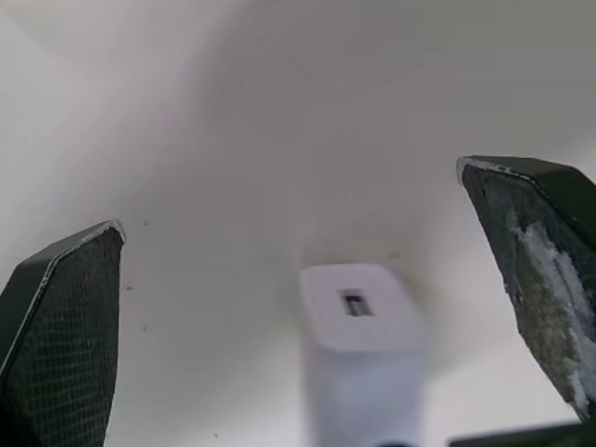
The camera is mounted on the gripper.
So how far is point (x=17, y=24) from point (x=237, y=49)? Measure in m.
0.051
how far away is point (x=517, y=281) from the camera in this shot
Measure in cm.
9.0
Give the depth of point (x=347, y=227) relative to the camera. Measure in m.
0.136
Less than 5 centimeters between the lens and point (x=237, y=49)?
No
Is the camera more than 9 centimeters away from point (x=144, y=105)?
Yes
